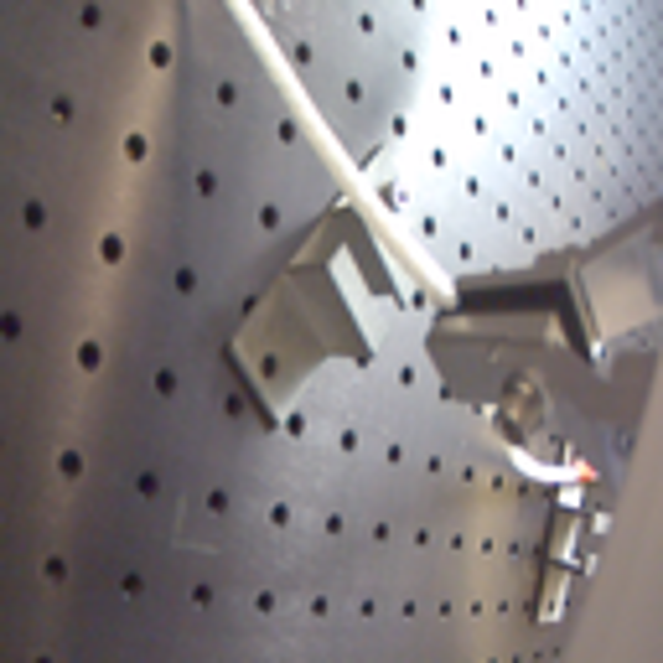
In camera coordinates, pixel (121, 494) has a depth of 15.4 cm.
In the comparison between pixel (365, 411) and pixel (525, 80), the closer to the camera is pixel (365, 411).
Of pixel (126, 199) and pixel (411, 624), the one with the larger depth is pixel (411, 624).
As the crow flies, pixel (365, 411) to pixel (411, 624) is 8.0 cm.
